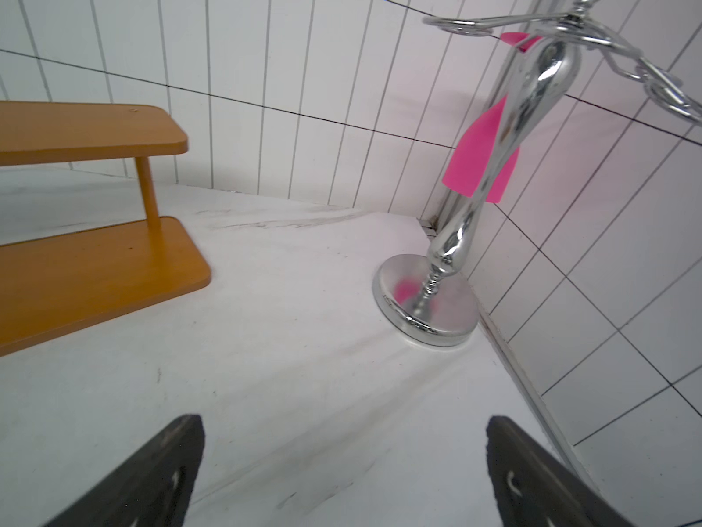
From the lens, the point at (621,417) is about 35 centimeters away.
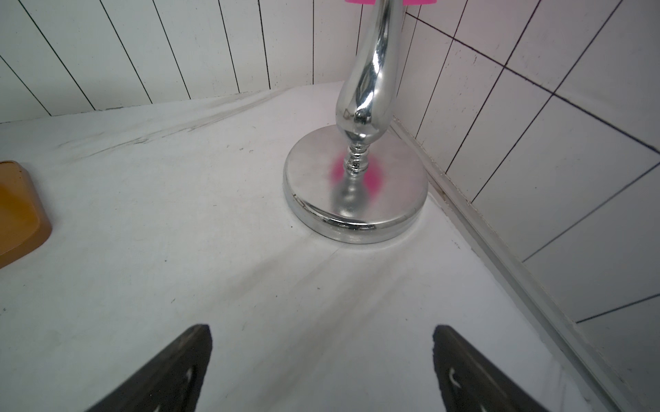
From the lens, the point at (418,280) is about 19 centimeters away.
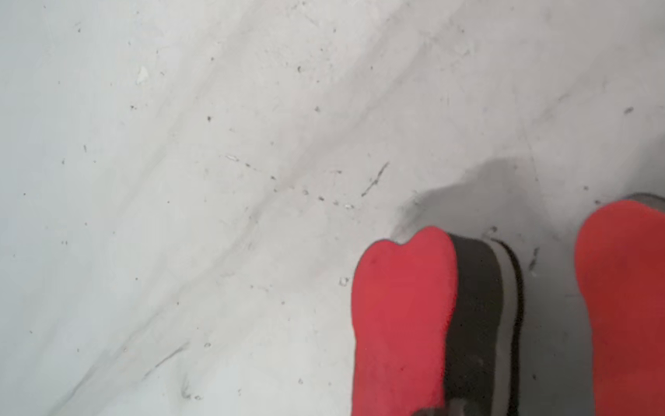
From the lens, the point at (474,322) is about 9 centimeters away.
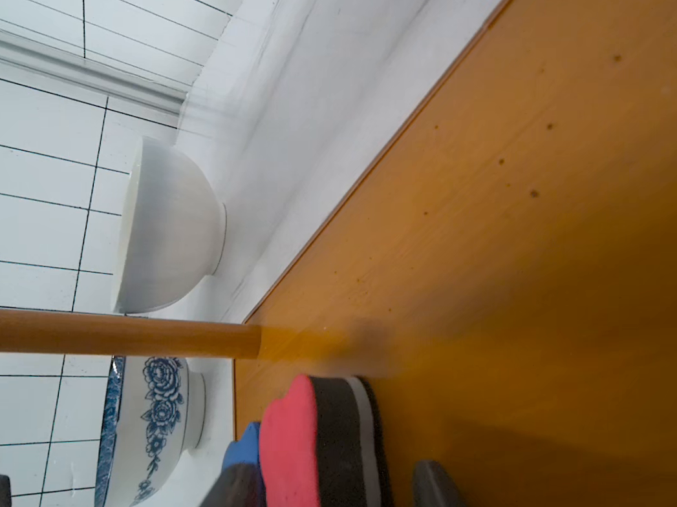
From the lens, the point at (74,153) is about 62 centimeters away.
